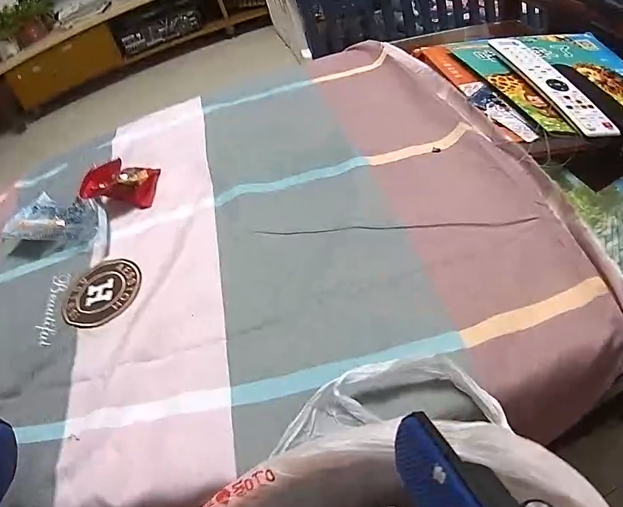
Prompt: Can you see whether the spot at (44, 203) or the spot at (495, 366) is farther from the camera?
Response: spot at (44, 203)

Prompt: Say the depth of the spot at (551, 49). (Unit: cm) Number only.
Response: 50.6

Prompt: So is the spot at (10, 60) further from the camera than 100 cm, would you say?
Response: yes

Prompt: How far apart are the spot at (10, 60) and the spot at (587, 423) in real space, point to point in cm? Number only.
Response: 261.6

